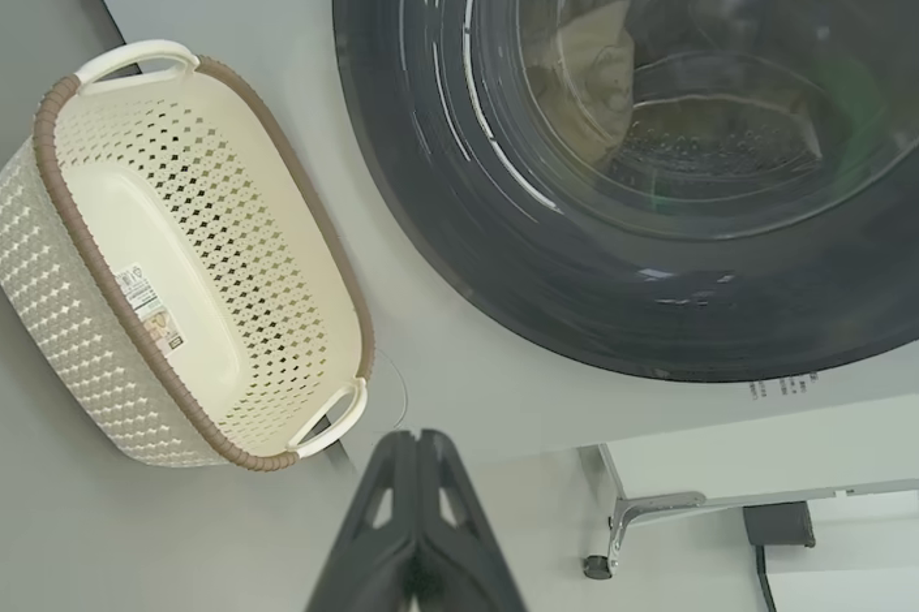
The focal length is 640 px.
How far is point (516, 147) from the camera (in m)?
0.47
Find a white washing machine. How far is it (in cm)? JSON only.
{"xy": [764, 159], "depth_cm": 41.5}
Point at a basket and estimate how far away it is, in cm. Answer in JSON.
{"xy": [162, 246], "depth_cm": 56.5}
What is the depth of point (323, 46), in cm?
47.9
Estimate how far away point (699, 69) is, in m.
0.43
